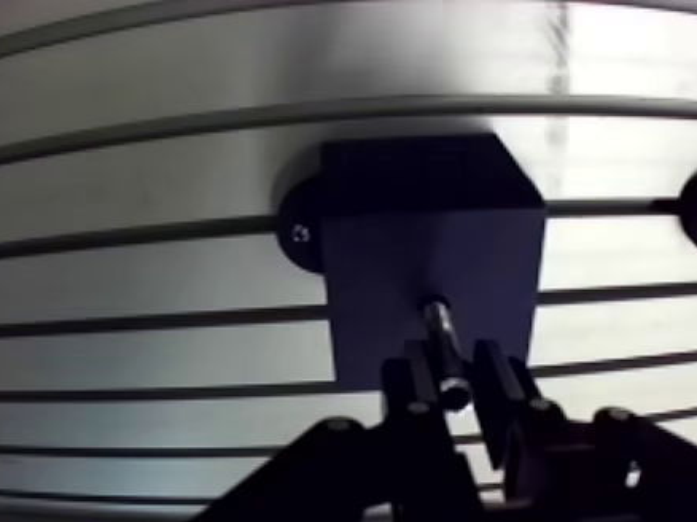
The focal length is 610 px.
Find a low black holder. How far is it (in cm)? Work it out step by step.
Location: (412, 222)
Endpoints: (316, 273), (544, 225)
Size in the image = √((544 − 316)² + (273 − 225)²) = 233 px
True size ≈ 7.7 cm
Depth = focal length × true size / size in the image = 610 × 7.7 / 233 = 20.2 cm
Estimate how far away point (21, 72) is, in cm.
22.2
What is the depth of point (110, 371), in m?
0.319
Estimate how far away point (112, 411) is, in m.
0.338
